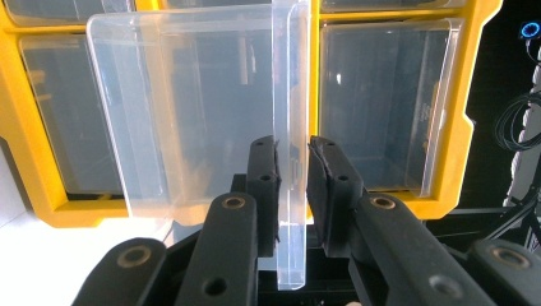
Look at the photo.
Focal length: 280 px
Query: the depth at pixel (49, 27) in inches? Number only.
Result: 6.6
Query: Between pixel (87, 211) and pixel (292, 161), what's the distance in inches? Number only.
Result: 6.9
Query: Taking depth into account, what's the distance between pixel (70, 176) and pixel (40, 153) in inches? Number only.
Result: 1.0
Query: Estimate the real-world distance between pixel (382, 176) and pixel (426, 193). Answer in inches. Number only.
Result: 1.3
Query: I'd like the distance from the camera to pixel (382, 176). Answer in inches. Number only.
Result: 8.3
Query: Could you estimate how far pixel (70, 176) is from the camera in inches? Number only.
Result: 8.1
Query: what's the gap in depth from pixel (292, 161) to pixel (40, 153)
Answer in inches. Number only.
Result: 3.4
